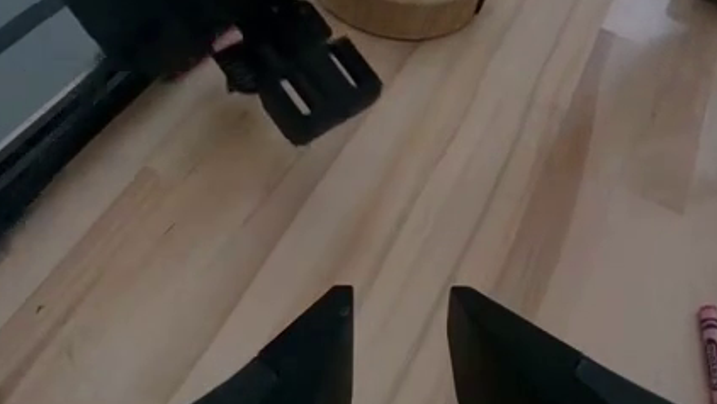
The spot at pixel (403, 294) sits 297 millimetres from the camera.
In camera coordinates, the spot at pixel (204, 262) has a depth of 293 millimetres.
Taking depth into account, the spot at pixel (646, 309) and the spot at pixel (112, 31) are 303 millimetres apart.
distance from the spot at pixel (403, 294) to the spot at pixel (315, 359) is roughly 229 millimetres
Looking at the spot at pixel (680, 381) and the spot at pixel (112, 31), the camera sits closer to the spot at pixel (112, 31).
